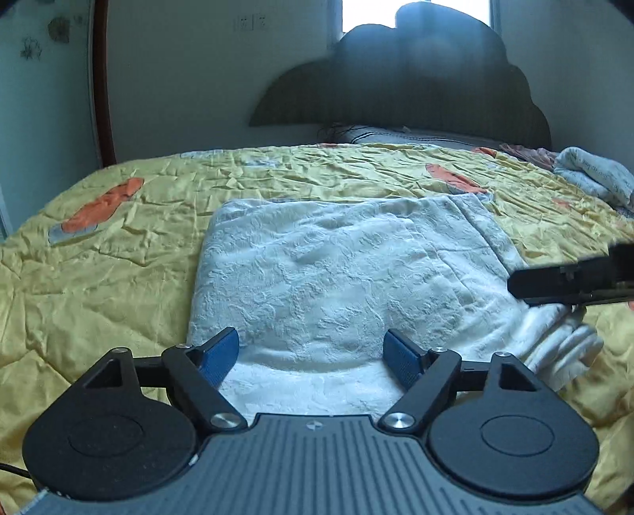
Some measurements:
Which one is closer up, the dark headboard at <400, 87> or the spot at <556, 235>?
the spot at <556, 235>

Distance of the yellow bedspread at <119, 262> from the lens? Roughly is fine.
23 centimeters

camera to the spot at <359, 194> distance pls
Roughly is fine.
38 centimeters

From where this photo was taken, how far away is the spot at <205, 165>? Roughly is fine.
52 centimeters

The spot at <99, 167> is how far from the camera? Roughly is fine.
113 centimeters

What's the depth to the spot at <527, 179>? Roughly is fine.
55 centimeters

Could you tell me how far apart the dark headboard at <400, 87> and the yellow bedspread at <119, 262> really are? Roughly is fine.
149 centimeters

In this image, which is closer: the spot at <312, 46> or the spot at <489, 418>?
the spot at <489, 418>

